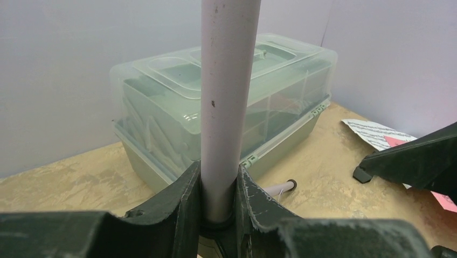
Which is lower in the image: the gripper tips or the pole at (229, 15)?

the gripper tips

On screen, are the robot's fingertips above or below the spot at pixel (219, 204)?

above

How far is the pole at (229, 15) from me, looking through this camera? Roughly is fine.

around 73 mm

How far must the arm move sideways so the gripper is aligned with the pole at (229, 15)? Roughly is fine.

7 mm right

